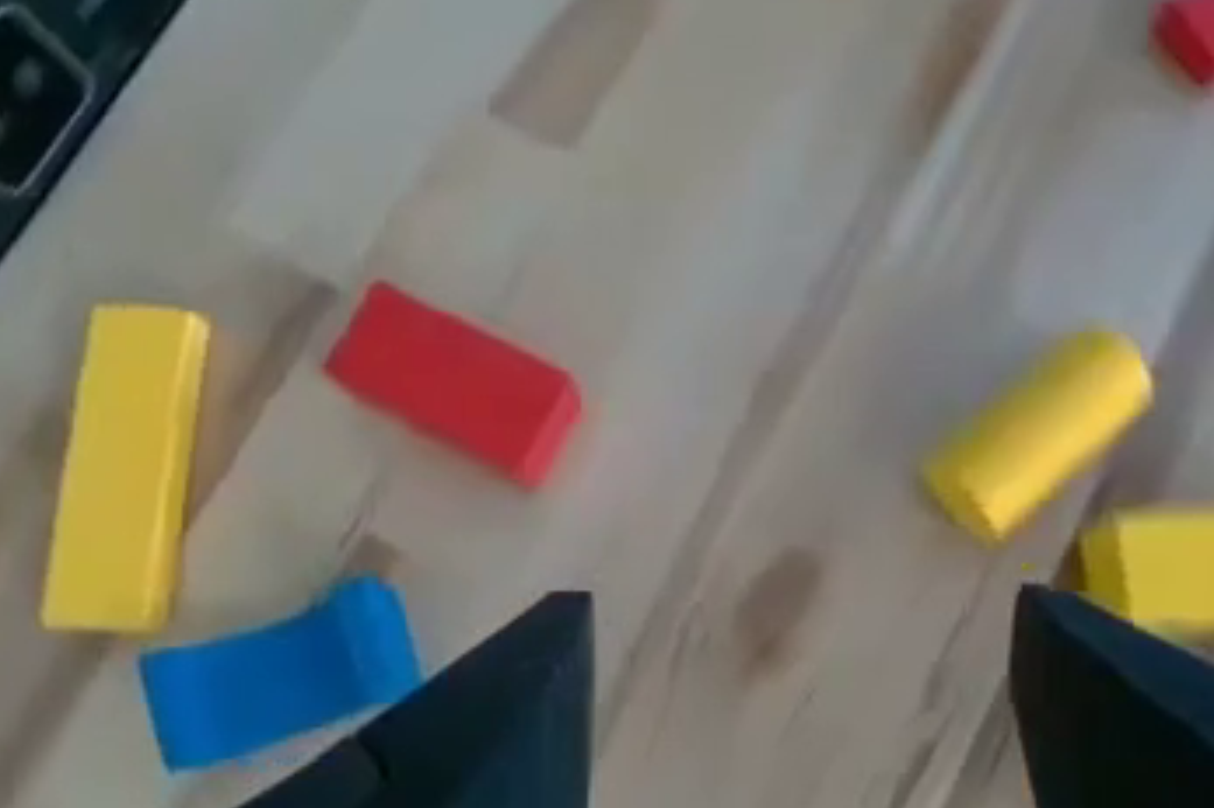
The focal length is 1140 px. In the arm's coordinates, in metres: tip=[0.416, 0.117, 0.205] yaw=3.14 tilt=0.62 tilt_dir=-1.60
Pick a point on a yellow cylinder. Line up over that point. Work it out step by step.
Yellow cylinder: at (1037, 431)
Going straight down, the gripper lands at: (726, 708)
Offset right in the image ≈ 0.083 m
Offset up in the image ≈ 0.071 m
Image right, in the arm's axes = (cos(yaw), sin(yaw)) = (cos(3.14), sin(3.14)) = (-1.000, 0.002)
Image up, in the arm's axes = (-sin(yaw), cos(yaw)) = (-0.002, -1.000)
Move = offset right · image right + offset up · image up = 0.083 · (-1.000, 0.002) + 0.071 · (-0.002, -1.000) = (-0.083, -0.071) m
New position = tip + move = (0.416, 0.117) + (-0.083, -0.071) = (0.333, 0.046) m
Length of the move = √((-0.083)² + (-0.071)²) = 0.109 m
Lined up already (within 0.02 m)? 0.109 ≥ 0.02, so no
